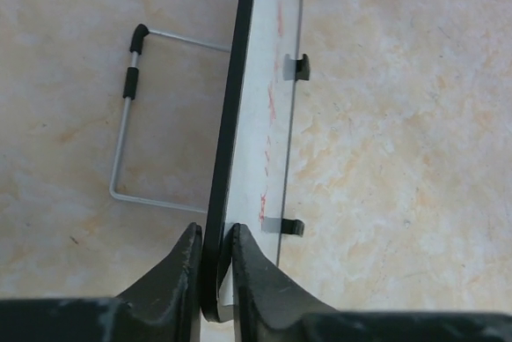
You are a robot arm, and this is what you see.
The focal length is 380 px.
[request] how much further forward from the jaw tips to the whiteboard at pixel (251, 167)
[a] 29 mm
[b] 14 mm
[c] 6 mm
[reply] a
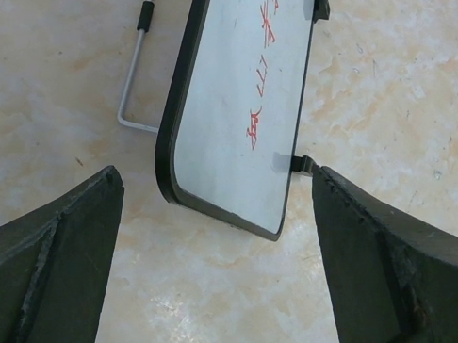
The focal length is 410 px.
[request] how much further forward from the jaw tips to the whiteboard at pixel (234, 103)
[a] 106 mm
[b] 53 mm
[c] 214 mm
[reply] b
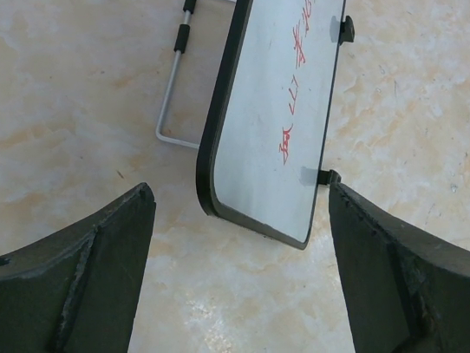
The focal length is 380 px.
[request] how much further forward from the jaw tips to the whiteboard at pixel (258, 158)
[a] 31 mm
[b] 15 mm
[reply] a
